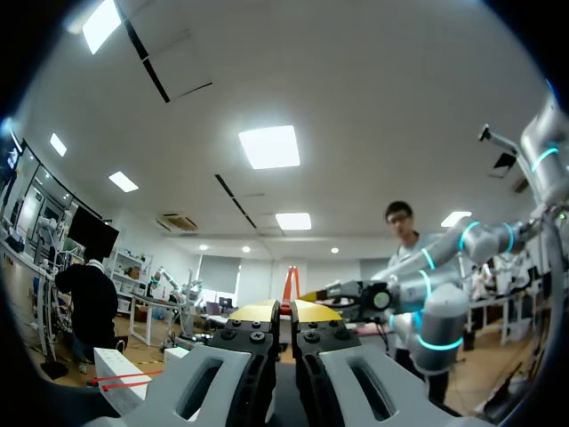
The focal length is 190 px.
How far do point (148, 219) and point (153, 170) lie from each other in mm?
2277

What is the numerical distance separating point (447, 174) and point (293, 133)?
229.3cm

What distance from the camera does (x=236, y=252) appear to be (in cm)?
522.9

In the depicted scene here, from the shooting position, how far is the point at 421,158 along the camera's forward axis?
1841 mm

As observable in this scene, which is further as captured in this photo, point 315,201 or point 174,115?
point 315,201

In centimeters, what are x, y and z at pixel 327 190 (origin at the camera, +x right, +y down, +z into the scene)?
(56.5, -42.4, 266.6)

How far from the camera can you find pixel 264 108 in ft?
5.048

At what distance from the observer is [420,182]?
224.1 centimetres

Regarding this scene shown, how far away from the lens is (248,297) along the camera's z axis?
523.3cm

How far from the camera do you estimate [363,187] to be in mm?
2523

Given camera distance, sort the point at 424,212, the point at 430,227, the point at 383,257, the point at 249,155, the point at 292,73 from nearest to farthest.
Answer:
1. the point at 292,73
2. the point at 249,155
3. the point at 424,212
4. the point at 430,227
5. the point at 383,257

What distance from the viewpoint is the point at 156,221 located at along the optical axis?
3.921 meters

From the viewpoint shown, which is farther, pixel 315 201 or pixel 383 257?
pixel 383 257

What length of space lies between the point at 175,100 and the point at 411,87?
2240 millimetres

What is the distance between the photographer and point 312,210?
3179mm

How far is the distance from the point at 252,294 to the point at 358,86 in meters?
5.523

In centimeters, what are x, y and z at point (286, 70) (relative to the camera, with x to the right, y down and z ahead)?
(-1.5, -122.0, 118.3)

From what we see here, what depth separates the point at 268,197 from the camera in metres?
2.927

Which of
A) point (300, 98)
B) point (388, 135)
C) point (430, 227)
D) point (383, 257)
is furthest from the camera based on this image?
point (383, 257)

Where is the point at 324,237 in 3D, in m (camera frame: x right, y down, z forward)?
(0.797, 0.391, 4.064)

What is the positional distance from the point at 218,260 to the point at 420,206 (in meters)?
5.875

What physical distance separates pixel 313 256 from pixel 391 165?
11.876 feet

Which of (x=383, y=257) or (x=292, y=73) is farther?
(x=383, y=257)
